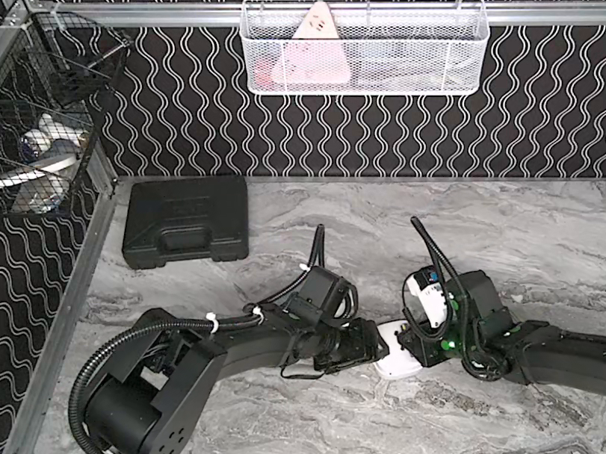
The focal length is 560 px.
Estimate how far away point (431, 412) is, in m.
0.905
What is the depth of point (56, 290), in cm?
108.6
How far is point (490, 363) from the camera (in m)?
0.714
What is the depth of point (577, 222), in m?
1.163
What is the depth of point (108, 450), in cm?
53.2
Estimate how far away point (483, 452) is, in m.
0.866
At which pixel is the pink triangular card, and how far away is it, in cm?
(314, 55), 88.2 cm
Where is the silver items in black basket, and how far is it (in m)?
(47, 151), 0.877 m
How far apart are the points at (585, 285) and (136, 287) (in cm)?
85.4
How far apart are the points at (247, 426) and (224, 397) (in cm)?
6.9
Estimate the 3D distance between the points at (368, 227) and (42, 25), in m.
0.689
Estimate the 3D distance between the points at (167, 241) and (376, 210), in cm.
42.8
